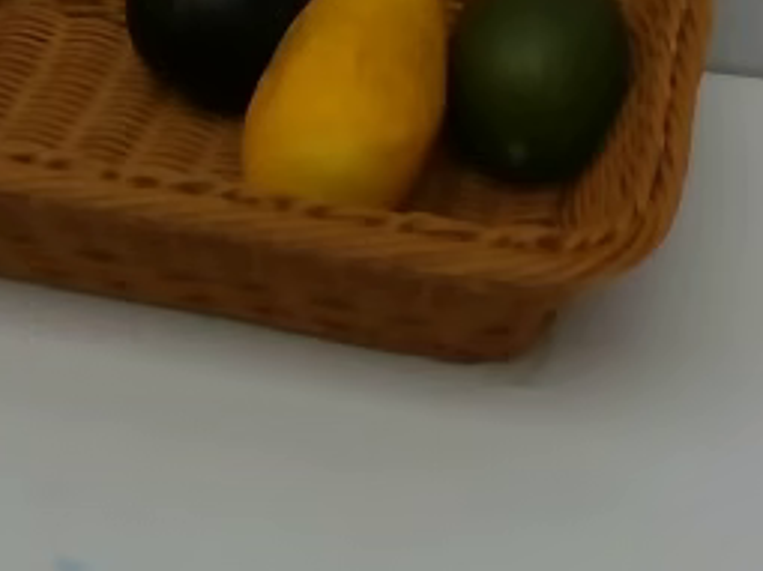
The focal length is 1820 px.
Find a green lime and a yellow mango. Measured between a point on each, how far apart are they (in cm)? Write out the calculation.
Green lime: pixel (540, 64), depth ≈ 57.5 cm
Yellow mango: pixel (348, 82), depth ≈ 55.3 cm
Offset across the image ≈ 6.2 cm
Depth offset = 57.5 − 55.3 = 2.2 cm
Straight-line distance = √(offset across the image² + depth offset²) = √(6.2² + 2.2²) = 6.6 cm
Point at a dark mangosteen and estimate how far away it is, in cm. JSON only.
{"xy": [219, 1], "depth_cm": 59.9}
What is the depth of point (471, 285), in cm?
50.5
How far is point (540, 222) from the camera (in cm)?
59.3
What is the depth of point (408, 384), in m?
0.55
